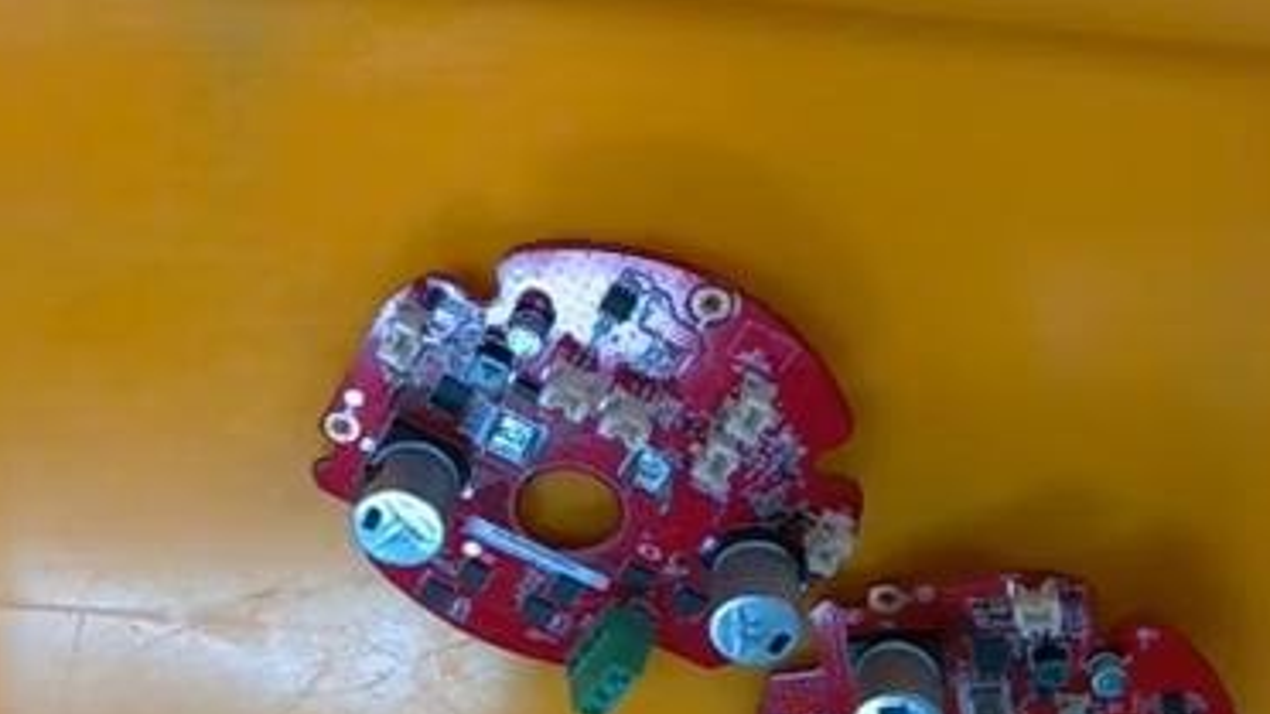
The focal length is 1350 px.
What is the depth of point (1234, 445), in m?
0.24
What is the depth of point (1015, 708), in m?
0.25
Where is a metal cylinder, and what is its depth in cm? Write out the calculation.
Position in the image: (756, 606)
Edge pixels: (757, 541), (757, 664)
Size in the image = 664 − 541 = 123 px
Physical size ≈ 2.1 cm
Depth = focal length × physical size / size in the image = 1350 × 2.1 / 123 = 23.0 cm
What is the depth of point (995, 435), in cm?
24.2
